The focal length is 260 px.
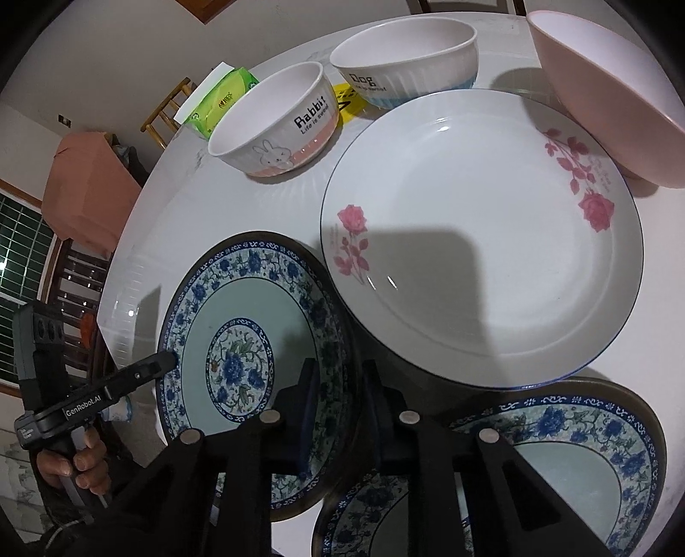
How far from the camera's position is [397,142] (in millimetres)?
139

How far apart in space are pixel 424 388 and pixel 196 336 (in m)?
0.178

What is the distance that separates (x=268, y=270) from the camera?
0.167 m

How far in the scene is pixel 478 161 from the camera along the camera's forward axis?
0.408ft

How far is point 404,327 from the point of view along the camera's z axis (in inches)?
4.46

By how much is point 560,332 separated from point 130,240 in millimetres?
651

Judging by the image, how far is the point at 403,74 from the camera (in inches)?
4.44

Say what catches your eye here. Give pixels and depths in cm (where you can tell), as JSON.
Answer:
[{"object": "blue-flowered plate", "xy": [240, 309], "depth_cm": 17.8}, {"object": "Dog bowl", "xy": [407, 56]}, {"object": "Rabbit bowl", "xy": [274, 124], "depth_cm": 13.5}, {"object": "pink bowl", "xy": [607, 99]}]

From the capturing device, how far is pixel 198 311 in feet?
0.649

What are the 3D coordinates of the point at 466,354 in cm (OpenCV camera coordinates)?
(5.3, 2.4, 9.8)

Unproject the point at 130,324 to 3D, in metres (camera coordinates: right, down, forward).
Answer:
(-0.313, 0.043, 0.304)

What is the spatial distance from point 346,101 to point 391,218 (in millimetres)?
165

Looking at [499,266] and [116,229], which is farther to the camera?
[116,229]

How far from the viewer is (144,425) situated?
9.01 inches

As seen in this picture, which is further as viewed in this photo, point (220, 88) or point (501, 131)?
point (220, 88)

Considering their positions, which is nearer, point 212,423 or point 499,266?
point 499,266

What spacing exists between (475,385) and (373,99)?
0.611 feet

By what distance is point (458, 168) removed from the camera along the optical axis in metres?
0.130
